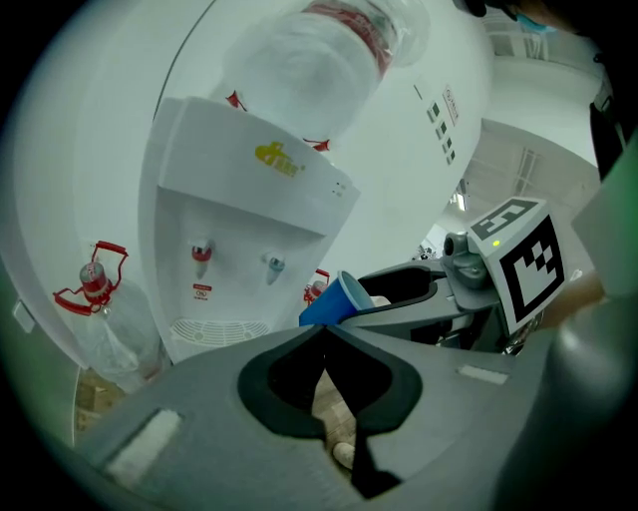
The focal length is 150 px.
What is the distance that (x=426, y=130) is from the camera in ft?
1.68

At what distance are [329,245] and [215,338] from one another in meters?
0.31

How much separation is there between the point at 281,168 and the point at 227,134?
69mm

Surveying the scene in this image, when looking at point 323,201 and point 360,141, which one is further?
point 360,141

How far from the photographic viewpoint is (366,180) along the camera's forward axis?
1.773 feet

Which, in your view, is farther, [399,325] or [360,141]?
[360,141]

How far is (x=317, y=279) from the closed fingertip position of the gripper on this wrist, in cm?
47.9

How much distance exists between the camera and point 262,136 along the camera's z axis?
0.13 m

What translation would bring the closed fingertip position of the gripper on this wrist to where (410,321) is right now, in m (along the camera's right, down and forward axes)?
(0.052, -0.007, -0.022)

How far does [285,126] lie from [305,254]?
0.22 metres

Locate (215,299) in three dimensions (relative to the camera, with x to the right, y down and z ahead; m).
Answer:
(-0.210, 0.094, 0.259)

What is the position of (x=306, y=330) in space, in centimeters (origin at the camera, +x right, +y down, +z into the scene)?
(-1.0, 5.3, 9.5)

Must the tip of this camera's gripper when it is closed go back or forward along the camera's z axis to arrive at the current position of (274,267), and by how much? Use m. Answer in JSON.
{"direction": "forward", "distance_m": 0.111}

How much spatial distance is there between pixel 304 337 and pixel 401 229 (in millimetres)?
937

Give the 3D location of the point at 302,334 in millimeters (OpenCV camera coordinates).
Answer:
(-12, 52, 88)

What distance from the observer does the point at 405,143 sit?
0.51m

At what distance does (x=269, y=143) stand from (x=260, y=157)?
0.059 ft

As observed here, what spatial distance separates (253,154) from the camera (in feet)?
0.45

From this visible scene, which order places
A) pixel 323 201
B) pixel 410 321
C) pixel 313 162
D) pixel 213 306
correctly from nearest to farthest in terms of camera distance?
pixel 410 321, pixel 313 162, pixel 323 201, pixel 213 306

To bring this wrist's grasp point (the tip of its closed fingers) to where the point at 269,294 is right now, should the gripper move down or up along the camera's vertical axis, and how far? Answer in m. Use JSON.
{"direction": "down", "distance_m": 0.040}

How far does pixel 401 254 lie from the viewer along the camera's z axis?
1.03 metres

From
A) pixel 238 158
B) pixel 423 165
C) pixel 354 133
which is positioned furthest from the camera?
pixel 423 165

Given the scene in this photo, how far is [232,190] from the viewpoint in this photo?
0.15m

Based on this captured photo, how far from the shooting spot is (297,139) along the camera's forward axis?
14.6 cm

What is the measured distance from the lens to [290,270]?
0.29 m

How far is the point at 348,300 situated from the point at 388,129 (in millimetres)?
645

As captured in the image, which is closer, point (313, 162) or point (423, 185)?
point (313, 162)
